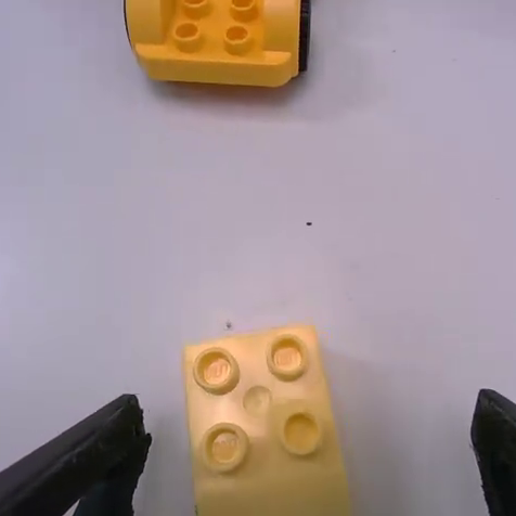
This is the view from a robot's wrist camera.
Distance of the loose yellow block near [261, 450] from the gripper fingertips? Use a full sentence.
The separation between the fingertips and the loose yellow block near [261, 450] measures 0.5 inches.

